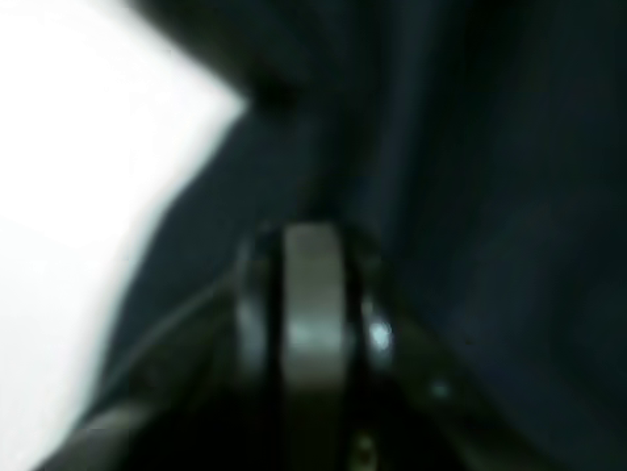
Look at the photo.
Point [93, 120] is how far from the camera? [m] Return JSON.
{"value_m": 0.145}
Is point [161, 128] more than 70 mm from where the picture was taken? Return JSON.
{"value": true}
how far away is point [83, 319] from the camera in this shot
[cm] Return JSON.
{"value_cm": 13.5}
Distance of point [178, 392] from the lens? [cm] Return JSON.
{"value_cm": 8.3}
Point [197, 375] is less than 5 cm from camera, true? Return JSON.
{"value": false}
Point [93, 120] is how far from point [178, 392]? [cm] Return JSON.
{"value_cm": 7.9}
